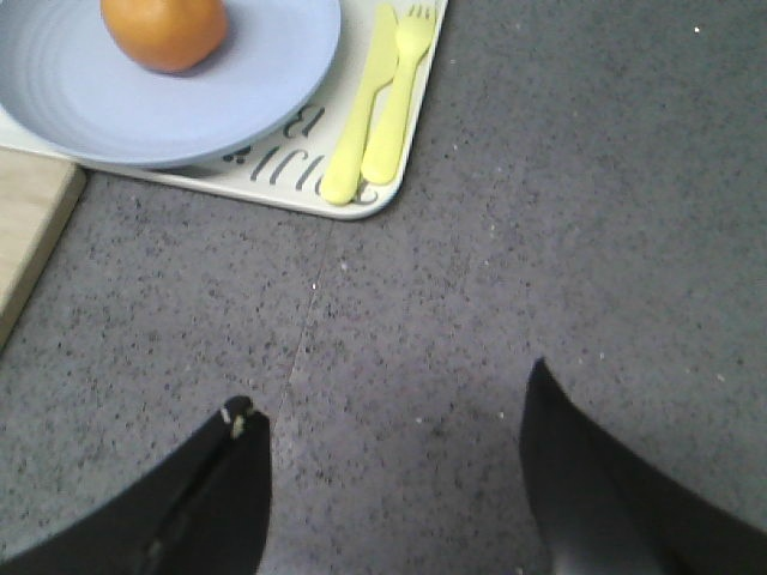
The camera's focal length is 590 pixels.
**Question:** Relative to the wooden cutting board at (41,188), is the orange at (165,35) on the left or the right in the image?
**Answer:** Right

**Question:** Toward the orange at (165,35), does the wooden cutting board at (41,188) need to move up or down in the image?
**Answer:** Up

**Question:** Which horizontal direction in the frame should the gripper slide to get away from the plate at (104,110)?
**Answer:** Right

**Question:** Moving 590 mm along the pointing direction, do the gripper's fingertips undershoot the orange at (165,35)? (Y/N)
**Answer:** N

